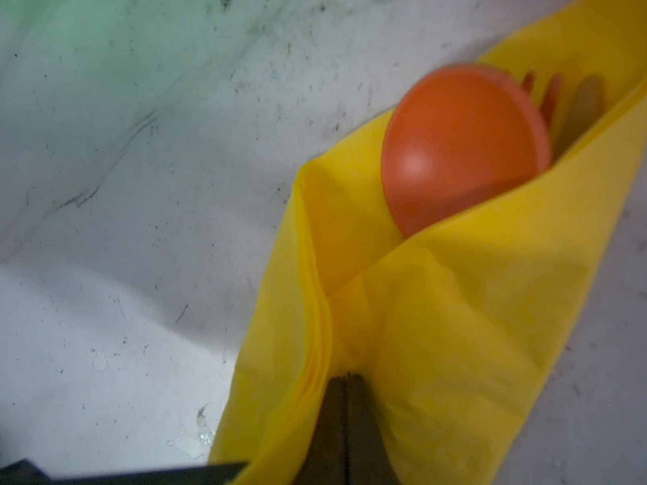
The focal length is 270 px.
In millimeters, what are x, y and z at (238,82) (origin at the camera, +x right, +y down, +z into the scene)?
(-35, -62, 113)

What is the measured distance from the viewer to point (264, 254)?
113 mm

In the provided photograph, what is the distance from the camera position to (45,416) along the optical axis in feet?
0.763

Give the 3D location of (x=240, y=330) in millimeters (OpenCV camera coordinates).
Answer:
(-36, 36, 123)

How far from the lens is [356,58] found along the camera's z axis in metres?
0.088

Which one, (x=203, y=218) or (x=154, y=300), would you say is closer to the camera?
(x=203, y=218)

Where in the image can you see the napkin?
(464, 314)

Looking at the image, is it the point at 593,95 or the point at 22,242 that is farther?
the point at 22,242

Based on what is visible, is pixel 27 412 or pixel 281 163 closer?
pixel 281 163

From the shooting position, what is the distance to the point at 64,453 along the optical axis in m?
0.220

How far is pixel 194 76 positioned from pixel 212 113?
0.066 feet

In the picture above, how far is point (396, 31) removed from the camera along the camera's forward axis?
3.20 inches

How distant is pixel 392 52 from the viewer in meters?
0.082

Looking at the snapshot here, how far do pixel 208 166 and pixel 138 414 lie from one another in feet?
0.468

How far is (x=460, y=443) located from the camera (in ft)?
0.232

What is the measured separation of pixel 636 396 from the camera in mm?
61

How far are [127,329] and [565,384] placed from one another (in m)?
0.202

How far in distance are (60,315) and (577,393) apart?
28.7cm
